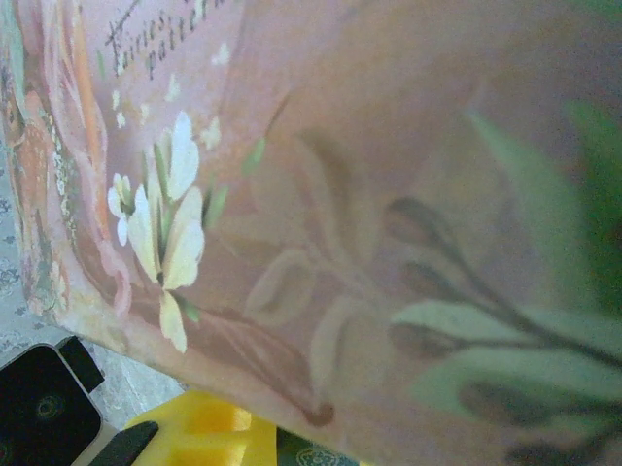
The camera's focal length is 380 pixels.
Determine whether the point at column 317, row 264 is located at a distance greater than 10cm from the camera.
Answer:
no
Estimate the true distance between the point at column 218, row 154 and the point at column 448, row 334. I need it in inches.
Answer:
The 3D distance between the point at column 218, row 154 and the point at column 448, row 334 comes to 1.8in.
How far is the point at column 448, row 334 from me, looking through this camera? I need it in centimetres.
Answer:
The point at column 448, row 334 is at a depth of 4.8cm.
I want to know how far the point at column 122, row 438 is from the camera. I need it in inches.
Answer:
Relative to the camera, the point at column 122, row 438 sits at a depth of 2.4in.
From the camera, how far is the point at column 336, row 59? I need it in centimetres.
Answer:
Along the camera's viewing axis, the point at column 336, row 59 is 5.2cm out.
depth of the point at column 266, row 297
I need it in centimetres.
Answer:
In this image, the depth of the point at column 266, row 297 is roughly 6.3cm.
